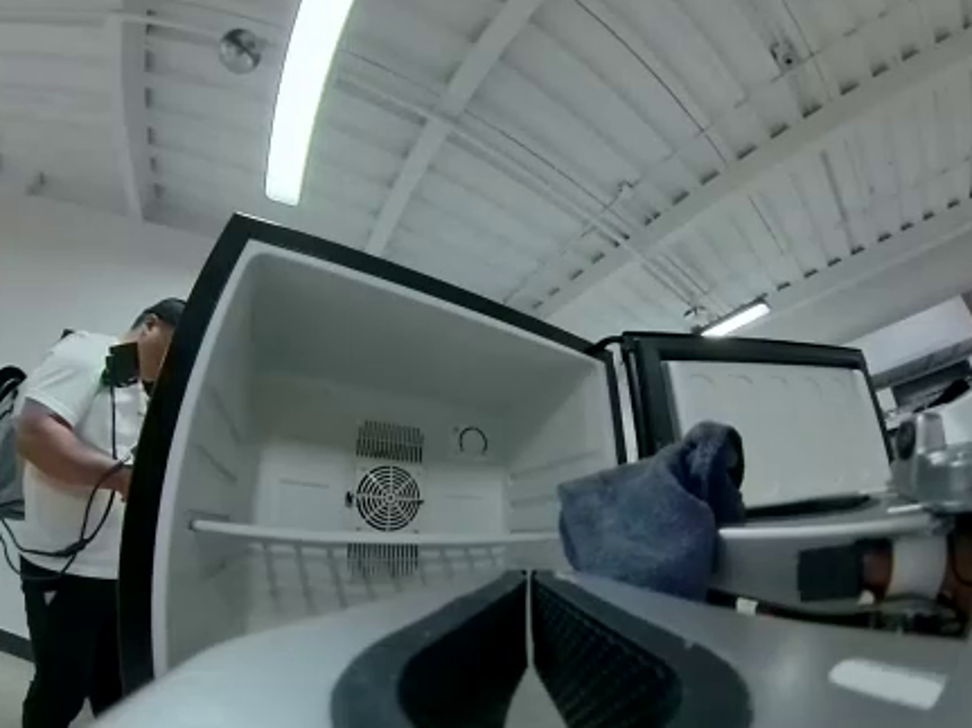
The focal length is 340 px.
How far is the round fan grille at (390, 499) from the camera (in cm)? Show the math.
Actual span ≈ 7.8 cm
Opposite edges: (359, 483), (415, 512)
Span in the image = √((415 − 359)² + (512 − 483)²) = 63 px
Depth = focal length × actual span ÷ span in the image = 340 × 7.8 ÷ 63 = 42.1 cm
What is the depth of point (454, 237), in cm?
221.0
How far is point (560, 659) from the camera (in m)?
0.09
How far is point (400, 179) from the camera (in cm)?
162.5
